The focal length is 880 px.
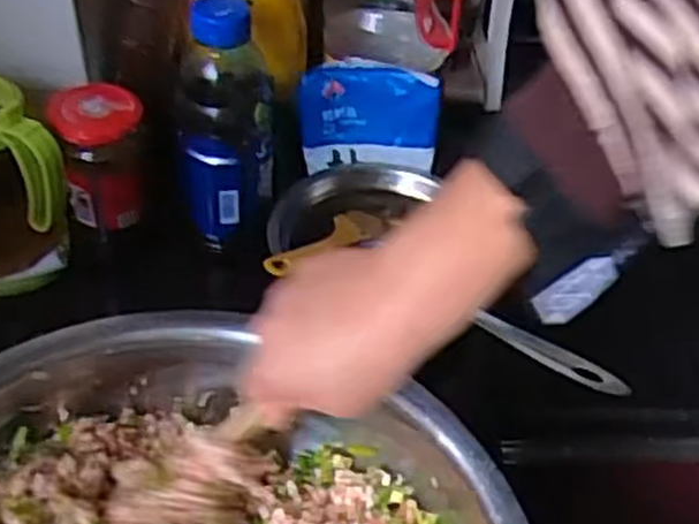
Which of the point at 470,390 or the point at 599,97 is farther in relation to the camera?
the point at 470,390

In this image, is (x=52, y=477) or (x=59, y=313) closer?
(x=52, y=477)

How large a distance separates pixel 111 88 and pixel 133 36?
4.4cm

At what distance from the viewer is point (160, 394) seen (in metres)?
0.552

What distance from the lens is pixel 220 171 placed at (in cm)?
65.3

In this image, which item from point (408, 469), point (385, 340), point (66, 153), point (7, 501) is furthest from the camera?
point (66, 153)

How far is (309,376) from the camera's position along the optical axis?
0.446 m

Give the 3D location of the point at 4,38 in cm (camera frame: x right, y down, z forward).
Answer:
(-27.6, -17.8, 72.1)

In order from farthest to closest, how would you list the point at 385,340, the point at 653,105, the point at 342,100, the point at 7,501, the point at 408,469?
1. the point at 342,100
2. the point at 408,469
3. the point at 7,501
4. the point at 385,340
5. the point at 653,105

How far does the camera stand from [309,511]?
528mm

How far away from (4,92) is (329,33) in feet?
0.836

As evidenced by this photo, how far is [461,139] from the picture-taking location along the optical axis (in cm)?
88.1

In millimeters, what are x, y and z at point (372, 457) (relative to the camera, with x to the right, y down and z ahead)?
(14, 120, 538)

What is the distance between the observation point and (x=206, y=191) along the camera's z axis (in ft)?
2.214

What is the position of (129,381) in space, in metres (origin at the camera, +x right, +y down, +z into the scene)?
(-0.134, 0.073, 0.542)

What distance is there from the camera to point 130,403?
0.551 m

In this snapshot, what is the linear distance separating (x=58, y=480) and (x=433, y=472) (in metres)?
0.215

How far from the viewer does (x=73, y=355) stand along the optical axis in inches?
20.25

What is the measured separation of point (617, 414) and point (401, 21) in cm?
38.1

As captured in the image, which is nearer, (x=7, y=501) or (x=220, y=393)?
(x=7, y=501)

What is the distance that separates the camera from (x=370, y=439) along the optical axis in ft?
1.775

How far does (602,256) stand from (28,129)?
0.380 meters

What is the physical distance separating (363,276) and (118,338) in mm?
171
